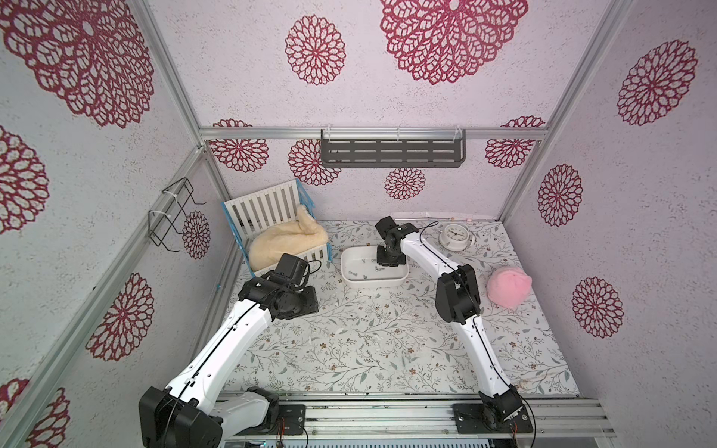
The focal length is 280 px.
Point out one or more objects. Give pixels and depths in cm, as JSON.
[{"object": "beige plush cloth", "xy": [270, 243], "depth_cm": 103.6}]
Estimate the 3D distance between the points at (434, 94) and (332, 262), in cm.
68.0
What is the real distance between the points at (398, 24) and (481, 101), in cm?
35.1
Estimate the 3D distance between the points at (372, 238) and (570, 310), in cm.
72.4
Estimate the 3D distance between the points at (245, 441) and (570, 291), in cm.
105.3
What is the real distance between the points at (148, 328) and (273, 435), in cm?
44.0
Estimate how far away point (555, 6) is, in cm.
71.1
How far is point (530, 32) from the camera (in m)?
0.75
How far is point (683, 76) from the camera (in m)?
0.58
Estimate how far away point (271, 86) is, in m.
0.86
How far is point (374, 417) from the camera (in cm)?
76.6
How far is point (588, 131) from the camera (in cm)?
81.0
